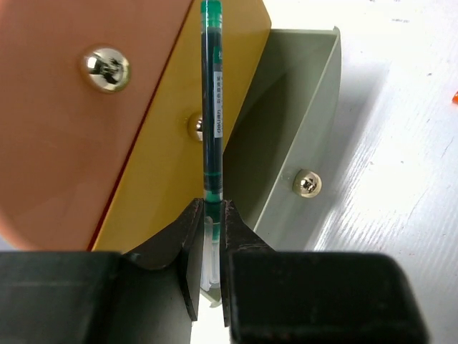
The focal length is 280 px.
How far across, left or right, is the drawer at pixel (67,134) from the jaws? 6.8 centimetres to the left
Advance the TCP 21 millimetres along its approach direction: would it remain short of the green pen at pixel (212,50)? yes
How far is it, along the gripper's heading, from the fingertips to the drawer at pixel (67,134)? roughly 1.6 centimetres
